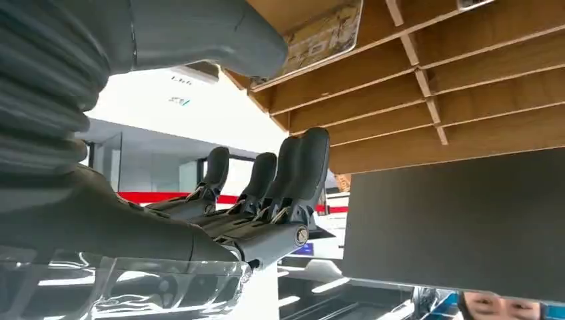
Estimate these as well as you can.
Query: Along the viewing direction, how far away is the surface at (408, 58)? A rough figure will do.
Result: about 164 millimetres
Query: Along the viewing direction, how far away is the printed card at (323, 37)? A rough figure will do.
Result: about 133 millimetres
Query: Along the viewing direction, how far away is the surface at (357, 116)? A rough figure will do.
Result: about 201 millimetres
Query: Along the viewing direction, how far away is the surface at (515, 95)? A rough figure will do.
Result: about 170 millimetres
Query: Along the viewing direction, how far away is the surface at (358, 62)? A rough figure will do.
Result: about 182 millimetres
